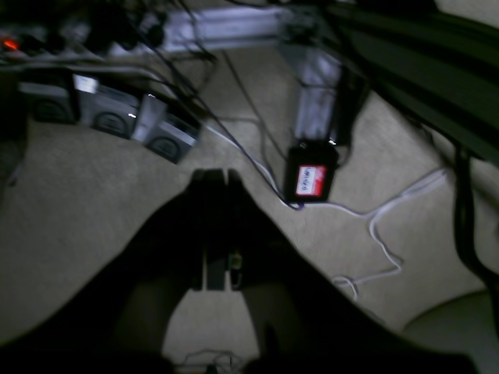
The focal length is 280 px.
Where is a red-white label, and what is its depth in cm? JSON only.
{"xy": [311, 177], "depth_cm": 60.5}
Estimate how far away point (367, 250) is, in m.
0.868
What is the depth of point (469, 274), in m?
0.922
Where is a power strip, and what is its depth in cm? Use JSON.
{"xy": [45, 47], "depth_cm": 45.9}
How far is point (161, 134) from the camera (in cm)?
59.2
